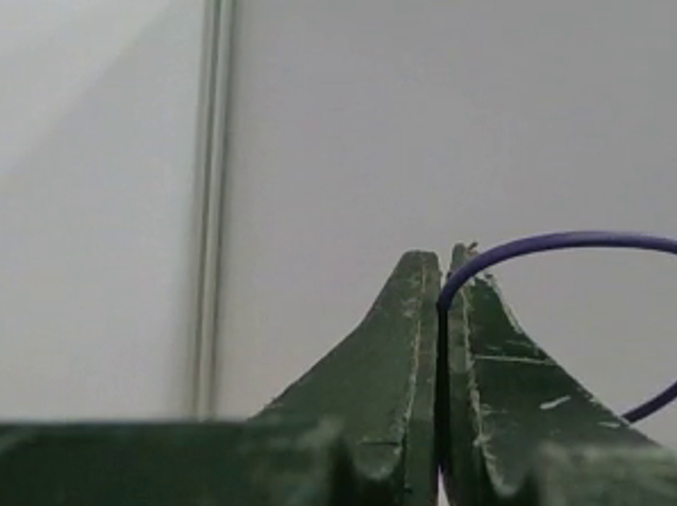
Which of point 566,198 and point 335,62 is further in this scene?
point 335,62

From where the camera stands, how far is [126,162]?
1.045 meters

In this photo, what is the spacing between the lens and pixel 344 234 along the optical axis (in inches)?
42.13

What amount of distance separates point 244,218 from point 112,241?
6.65 inches

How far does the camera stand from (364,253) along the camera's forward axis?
3.472 ft

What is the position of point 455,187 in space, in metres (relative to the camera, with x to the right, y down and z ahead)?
(0.131, -0.074, 0.981)

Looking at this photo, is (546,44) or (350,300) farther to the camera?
(350,300)

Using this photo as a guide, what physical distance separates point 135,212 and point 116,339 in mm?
151

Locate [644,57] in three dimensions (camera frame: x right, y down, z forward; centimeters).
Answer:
(30.5, -19.4, 84.6)

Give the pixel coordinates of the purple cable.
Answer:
[600,241]

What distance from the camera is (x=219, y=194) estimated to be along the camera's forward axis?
115.1 cm

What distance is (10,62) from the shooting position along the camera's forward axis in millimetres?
896

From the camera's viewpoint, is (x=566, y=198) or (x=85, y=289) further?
(x=85, y=289)

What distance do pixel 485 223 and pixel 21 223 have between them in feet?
1.583

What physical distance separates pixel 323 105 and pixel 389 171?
0.116 meters

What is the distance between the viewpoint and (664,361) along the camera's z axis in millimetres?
885

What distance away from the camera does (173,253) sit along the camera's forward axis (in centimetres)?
114.0

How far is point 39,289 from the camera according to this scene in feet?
3.221
